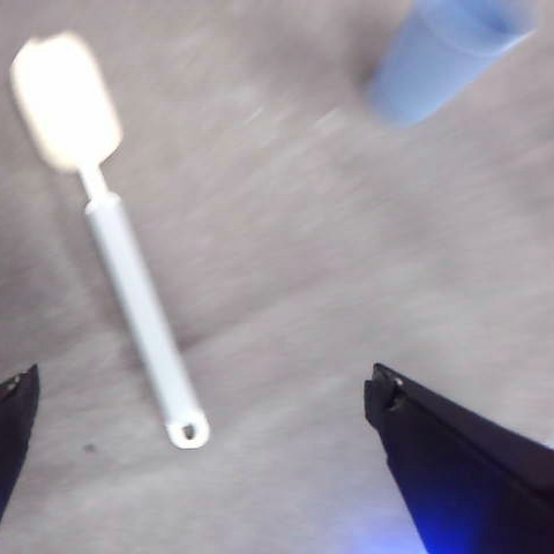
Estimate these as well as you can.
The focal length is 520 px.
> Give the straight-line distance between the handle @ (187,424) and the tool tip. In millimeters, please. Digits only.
194
